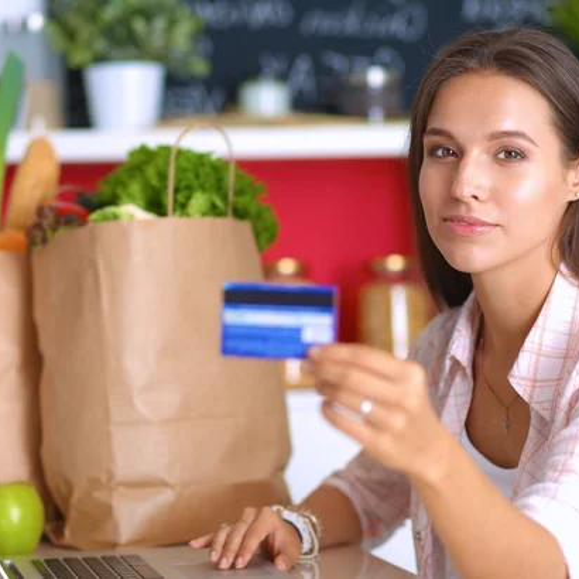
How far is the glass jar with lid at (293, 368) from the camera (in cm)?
344.0
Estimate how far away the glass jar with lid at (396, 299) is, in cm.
341.7
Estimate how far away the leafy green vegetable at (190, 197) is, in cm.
217.0
